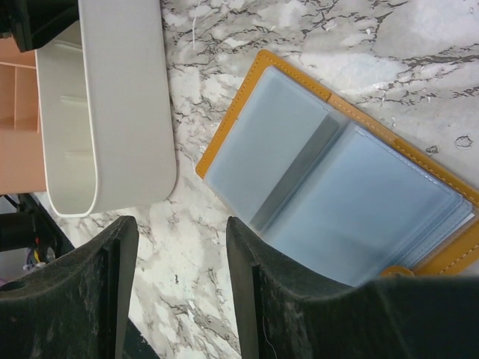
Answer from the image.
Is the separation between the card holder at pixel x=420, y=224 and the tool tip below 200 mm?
yep
